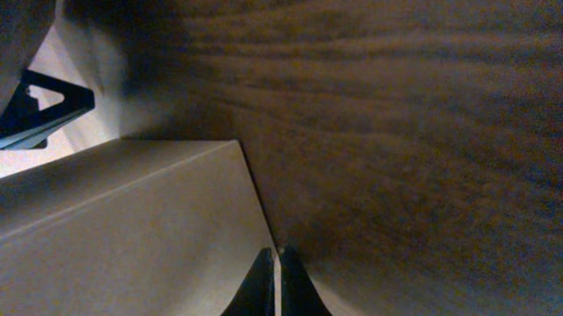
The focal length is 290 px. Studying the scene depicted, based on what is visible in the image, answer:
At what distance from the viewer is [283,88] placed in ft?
0.223

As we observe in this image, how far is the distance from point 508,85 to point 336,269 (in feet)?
0.211

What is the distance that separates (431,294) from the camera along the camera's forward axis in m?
0.061

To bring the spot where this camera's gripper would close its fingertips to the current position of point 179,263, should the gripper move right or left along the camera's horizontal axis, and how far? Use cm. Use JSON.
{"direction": "left", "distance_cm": 2.7}

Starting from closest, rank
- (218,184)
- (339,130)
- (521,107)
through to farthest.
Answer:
(521,107) → (339,130) → (218,184)

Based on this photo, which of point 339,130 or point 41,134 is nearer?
point 339,130

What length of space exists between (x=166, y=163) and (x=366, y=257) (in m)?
0.059

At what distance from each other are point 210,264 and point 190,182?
0.026 m

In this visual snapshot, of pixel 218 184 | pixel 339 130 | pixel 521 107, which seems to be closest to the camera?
pixel 521 107

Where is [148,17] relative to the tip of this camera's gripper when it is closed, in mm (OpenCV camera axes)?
(-48, -86, 9)

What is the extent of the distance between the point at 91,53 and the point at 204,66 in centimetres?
14.2

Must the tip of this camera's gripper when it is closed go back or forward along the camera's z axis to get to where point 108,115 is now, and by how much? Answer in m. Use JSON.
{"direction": "forward", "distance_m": 0.129}

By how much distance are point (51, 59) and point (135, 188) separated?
0.361 meters

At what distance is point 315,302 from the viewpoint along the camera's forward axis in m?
0.061

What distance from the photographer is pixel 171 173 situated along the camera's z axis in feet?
0.252

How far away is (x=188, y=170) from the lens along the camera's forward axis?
8.0cm

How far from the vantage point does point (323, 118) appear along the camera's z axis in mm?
63

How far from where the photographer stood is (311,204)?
7.9 centimetres

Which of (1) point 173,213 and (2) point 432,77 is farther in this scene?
(1) point 173,213

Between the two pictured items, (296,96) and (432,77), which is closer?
(432,77)

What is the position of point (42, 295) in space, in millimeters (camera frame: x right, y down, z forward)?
(-51, 30, 61)

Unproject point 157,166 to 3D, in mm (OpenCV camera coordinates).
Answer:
(-35, 3, 81)

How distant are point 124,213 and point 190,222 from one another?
0.017 meters

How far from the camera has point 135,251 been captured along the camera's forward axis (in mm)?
71

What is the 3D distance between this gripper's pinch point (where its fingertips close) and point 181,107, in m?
0.071

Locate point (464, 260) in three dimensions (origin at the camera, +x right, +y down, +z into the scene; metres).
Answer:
(0.034, 0.019, 0.052)

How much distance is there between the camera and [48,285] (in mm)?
61
